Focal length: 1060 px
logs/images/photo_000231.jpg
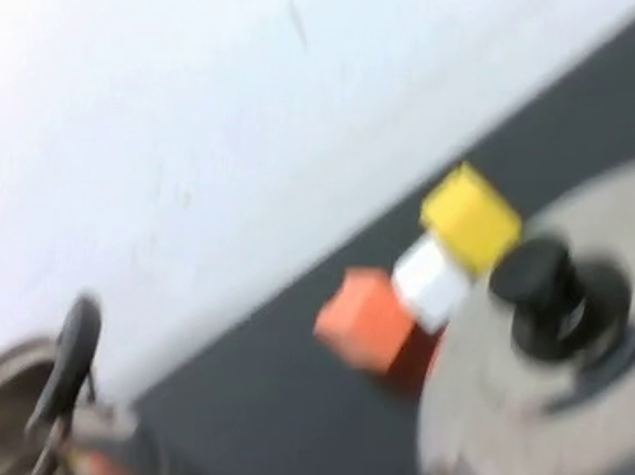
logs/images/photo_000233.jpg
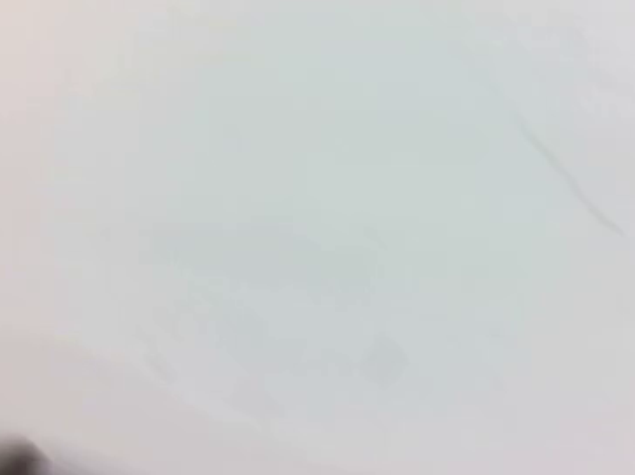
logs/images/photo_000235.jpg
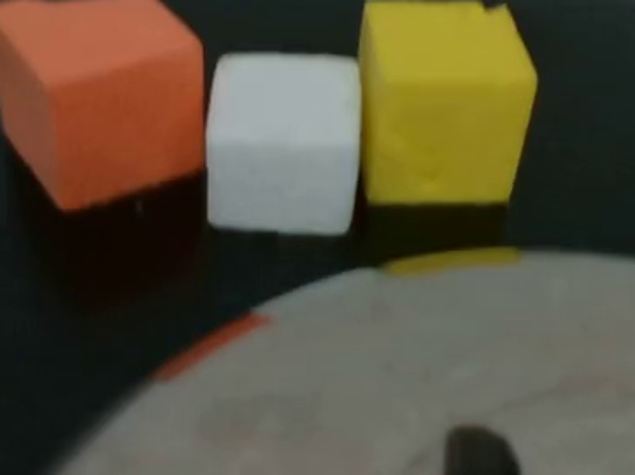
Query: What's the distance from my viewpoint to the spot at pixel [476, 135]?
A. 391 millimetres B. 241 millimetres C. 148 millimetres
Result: B
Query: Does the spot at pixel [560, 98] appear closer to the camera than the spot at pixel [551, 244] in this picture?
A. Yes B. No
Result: B
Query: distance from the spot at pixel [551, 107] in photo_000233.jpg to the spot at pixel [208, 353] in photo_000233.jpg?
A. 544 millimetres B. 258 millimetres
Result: B
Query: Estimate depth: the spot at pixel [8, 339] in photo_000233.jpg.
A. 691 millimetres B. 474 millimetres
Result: A
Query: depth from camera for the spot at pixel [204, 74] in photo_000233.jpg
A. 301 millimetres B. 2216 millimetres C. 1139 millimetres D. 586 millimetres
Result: D
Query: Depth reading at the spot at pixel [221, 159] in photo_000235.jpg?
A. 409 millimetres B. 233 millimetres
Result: B
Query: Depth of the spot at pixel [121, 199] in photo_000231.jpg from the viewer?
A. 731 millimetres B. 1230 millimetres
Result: A
